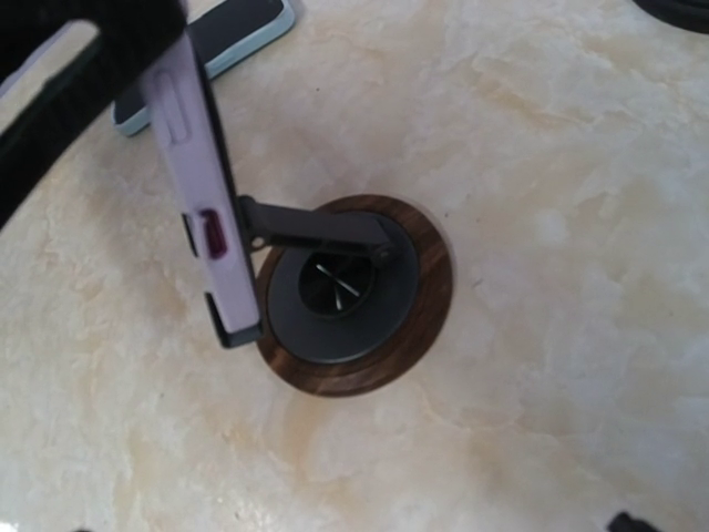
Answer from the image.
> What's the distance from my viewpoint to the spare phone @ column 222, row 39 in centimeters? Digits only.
36.6
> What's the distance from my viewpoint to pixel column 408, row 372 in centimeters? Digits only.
21.8
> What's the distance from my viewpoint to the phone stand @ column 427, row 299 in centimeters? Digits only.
22.0
